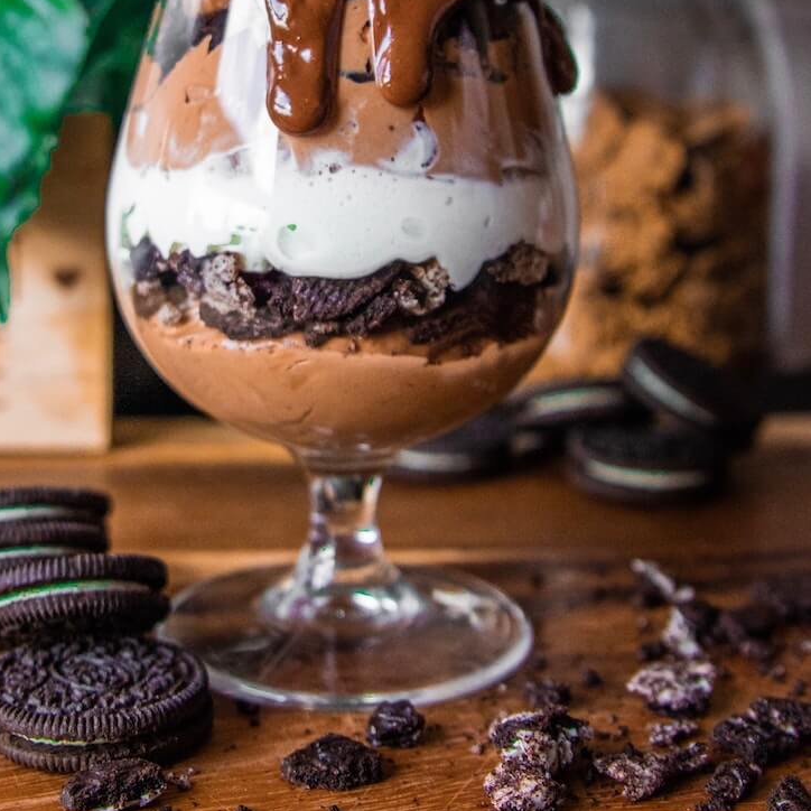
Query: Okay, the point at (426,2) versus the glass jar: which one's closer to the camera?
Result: Looks like the point at (426,2).
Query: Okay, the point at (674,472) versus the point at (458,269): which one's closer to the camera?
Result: Looks like the point at (458,269).
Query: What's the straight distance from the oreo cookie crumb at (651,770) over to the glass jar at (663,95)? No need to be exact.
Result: They're about 28 centimetres apart.
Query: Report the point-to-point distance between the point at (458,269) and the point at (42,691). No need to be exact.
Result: About 11 centimetres apart.
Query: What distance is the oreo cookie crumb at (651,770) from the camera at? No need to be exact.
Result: Estimated at 45 centimetres.
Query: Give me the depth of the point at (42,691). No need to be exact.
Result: Somewhere near 46 centimetres.
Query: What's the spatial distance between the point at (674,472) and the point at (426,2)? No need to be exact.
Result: Approximately 19 centimetres.
